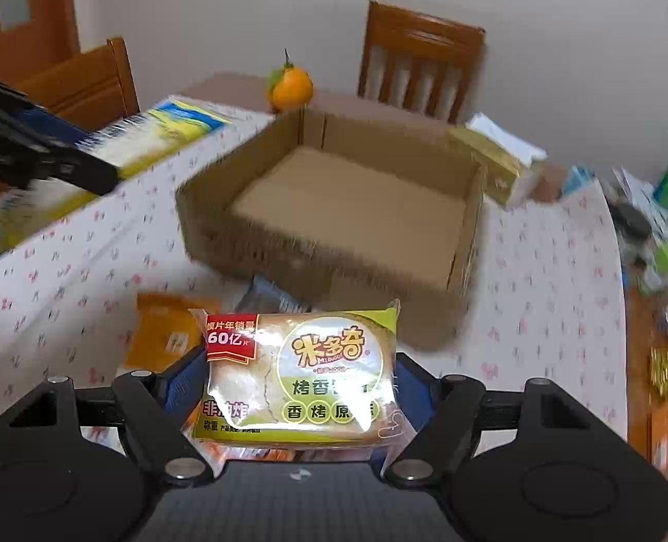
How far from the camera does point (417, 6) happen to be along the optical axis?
1.037m

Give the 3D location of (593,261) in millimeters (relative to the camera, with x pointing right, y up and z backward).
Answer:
(345, 11, -427)

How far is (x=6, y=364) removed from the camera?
247mm

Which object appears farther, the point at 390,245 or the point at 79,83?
the point at 79,83

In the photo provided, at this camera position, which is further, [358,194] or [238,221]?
[358,194]

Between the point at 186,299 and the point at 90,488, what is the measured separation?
0.892 ft

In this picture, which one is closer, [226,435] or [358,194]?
[226,435]

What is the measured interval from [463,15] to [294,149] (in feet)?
3.176

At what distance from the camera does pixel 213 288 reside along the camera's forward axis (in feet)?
1.133

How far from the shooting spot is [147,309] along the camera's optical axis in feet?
0.940

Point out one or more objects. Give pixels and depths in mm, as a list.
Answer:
- table (566, 275): 425 mm
- orange packet (168, 335): 274 mm
- toast pack (300, 378): 124 mm

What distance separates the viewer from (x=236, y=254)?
1.082 ft

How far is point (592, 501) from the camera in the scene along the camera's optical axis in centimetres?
4.2

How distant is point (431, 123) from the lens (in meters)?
0.667

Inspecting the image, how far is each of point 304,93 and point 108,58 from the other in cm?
36.2

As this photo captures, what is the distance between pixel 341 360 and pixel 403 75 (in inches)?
50.57

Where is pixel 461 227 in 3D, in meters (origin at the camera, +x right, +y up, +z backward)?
(0.151, 0.051, -0.436)

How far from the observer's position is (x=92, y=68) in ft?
1.653
